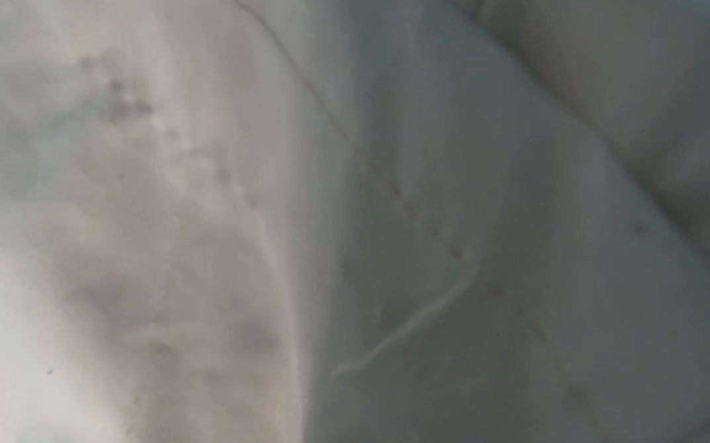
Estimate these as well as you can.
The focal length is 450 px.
Please report the distance between the lens and the surface at (119, 64). Use a full sentence. -> As far as I can tell, the surface at (119, 64) is 9.1 centimeters from the camera.
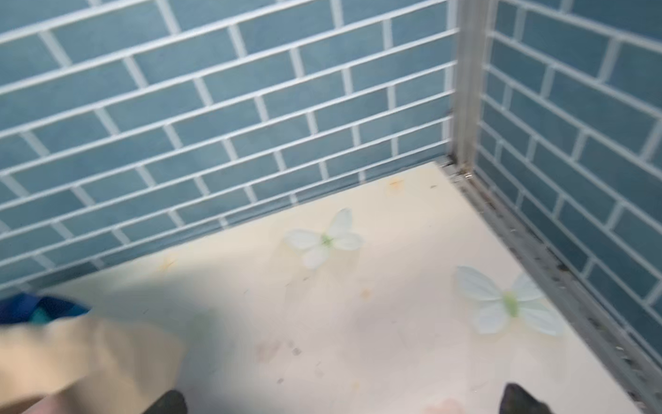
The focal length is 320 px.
Please report the distance between the lens and the surface at (93, 22). Use a full sentence. -> As far as I can tell, the surface at (93, 22) is 35.6 centimeters from the camera.
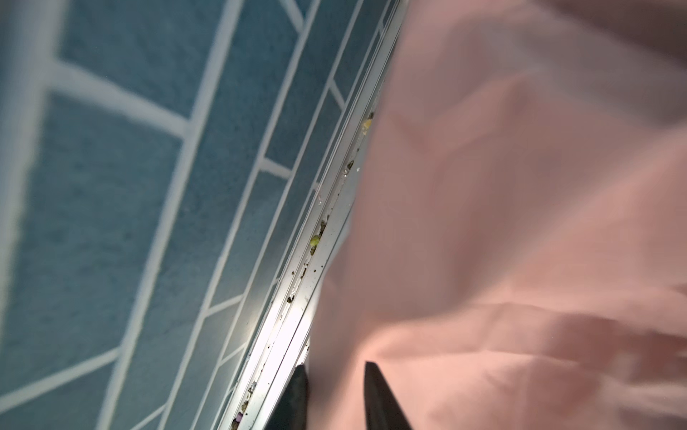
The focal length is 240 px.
Please report the distance between the lens and the surface at (223, 114). Use a full sentence. -> As far as I can tell, the surface at (223, 114) is 10.1 centimeters from the camera.
